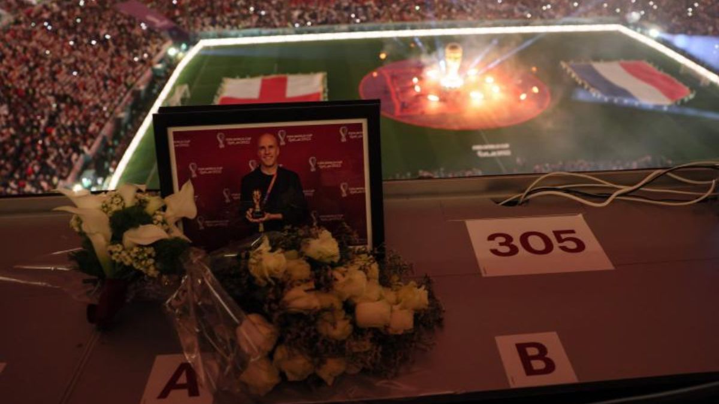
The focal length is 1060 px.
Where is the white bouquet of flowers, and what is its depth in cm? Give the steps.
Pixel: (299, 313)
Endpoints: (175, 318), (440, 307)
Size in the image = sqrt((440 - 175)**2 + (318 - 307)**2) = 265 px
Actual size ~ 35.7 cm
Depth = focal length * actual size / size in the image = 1060 * 35.7 / 265 = 142.8 cm
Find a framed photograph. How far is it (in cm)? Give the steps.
Pixel: (274, 167)
Endpoints: (157, 161), (380, 174)
Size in the image = sqrt((380 - 157)**2 + (174 - 161)**2) = 223 px
Actual size ~ 33.4 cm
Depth = focal length * actual size / size in the image = 1060 * 33.4 / 223 = 158.8 cm
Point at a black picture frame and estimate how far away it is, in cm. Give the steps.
Pixel: (277, 117)
Endpoints: (152, 117), (381, 152)
Size in the image = sqrt((381 - 152)**2 + (152 - 117)**2) = 232 px
Actual size ~ 34.3 cm
Depth = focal length * actual size / size in the image = 1060 * 34.3 / 232 = 156.7 cm
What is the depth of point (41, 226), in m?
1.785
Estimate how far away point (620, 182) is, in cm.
187.8
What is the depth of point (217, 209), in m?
1.601
